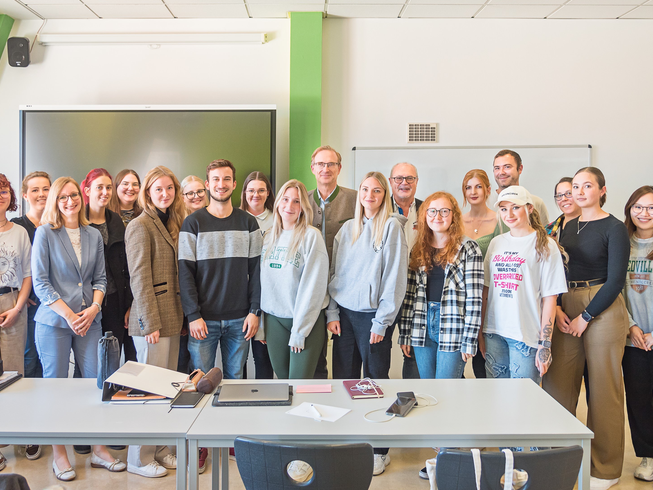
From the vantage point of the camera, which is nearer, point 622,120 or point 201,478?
point 201,478

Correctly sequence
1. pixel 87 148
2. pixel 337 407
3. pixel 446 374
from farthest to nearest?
pixel 87 148, pixel 446 374, pixel 337 407

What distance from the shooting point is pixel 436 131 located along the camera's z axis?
171 inches

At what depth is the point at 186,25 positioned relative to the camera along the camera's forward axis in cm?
422

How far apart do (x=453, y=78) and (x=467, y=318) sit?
268cm

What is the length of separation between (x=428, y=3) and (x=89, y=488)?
414 cm

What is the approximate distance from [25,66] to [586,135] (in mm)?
4950

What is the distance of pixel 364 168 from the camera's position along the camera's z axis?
4311mm

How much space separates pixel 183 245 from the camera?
8.41 ft

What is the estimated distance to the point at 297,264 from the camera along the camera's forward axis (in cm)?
253

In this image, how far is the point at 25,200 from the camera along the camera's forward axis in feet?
12.2

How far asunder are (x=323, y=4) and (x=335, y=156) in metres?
1.83

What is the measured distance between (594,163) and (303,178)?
101 inches

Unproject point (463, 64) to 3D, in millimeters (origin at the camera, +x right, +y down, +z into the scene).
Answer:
(1191, -1576, 4341)

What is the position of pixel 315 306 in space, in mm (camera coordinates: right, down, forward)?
(-58, 317, 2505)

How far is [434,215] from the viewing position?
2.49 meters

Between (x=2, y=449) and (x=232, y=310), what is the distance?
1.77 meters

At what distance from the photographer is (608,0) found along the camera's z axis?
4034 millimetres

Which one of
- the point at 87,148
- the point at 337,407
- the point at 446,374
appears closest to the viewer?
the point at 337,407

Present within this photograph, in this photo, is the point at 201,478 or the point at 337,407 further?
the point at 201,478

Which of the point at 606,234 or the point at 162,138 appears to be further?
the point at 162,138

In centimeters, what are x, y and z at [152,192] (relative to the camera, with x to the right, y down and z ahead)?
(-99, -29, 270)

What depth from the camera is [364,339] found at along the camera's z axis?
2.60 metres
